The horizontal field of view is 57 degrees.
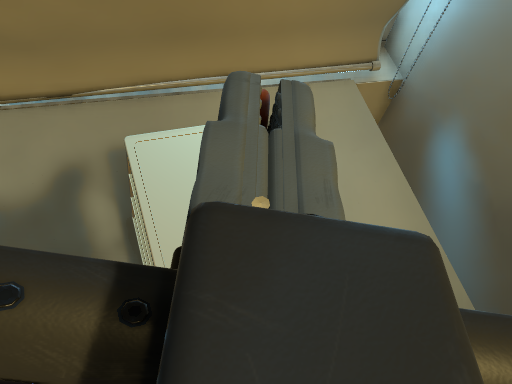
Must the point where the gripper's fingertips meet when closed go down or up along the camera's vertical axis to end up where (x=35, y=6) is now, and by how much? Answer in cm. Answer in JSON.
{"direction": "up", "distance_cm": 24.6}

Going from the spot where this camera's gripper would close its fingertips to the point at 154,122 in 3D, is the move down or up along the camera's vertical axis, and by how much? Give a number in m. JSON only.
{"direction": "up", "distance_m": 0.099}

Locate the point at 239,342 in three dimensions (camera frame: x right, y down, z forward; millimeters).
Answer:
(-2, 14, 44)

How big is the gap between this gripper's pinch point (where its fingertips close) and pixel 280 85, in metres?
0.01

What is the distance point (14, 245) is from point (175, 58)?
0.42 m

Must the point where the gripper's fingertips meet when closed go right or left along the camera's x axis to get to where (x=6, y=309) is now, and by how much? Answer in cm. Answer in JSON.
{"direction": "left", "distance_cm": 3.6}

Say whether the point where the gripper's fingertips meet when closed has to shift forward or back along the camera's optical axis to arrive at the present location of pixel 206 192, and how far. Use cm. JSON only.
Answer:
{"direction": "back", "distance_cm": 5.4}

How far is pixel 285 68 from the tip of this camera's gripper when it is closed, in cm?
83.3

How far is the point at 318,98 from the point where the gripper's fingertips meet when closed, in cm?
83.0

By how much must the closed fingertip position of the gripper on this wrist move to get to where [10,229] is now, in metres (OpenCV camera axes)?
(-0.363, 0.081, 0.544)

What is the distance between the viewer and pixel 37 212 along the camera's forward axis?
0.72 metres

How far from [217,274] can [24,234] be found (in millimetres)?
734

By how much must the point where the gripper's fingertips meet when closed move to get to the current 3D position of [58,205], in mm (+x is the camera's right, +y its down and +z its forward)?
(-307, 47, 578)

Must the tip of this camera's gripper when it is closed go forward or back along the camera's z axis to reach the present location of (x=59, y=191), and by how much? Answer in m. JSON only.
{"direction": "forward", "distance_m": 0.591}

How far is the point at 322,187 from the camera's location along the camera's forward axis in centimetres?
11.1

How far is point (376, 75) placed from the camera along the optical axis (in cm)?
105.6

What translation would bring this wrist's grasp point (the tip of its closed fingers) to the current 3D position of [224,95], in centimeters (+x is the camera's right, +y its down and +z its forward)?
(-1.1, -0.2, -2.1)

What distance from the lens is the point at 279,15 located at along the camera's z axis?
84.2 centimetres

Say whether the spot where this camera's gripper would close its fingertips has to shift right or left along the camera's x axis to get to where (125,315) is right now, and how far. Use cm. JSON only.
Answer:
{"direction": "left", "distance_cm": 2.1}

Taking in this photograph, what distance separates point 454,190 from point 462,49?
0.897ft
